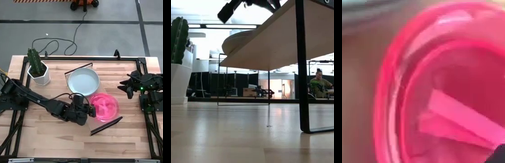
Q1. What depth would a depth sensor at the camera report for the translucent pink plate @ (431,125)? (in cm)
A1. ~15.6 cm

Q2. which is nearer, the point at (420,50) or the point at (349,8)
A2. the point at (349,8)

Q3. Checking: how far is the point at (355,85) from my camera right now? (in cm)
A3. ~14.5 cm

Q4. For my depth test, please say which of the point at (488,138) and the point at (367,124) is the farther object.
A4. the point at (488,138)

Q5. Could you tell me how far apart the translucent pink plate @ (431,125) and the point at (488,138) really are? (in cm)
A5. ~3.3 cm

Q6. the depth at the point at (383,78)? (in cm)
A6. ~15.0 cm

